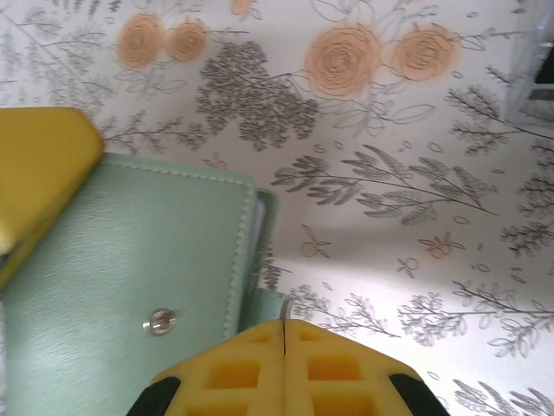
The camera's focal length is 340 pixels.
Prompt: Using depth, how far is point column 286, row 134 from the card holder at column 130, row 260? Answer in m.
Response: Close to 0.119 metres.

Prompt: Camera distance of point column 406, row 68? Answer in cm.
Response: That's 17.2 centimetres.

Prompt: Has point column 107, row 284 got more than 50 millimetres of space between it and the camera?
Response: Yep

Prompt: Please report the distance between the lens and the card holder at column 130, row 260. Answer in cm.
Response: 10.0 centimetres from the camera.

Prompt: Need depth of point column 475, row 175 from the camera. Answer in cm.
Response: It's about 15.7 centimetres away.

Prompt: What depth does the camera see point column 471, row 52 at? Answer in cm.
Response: 16.2 centimetres.

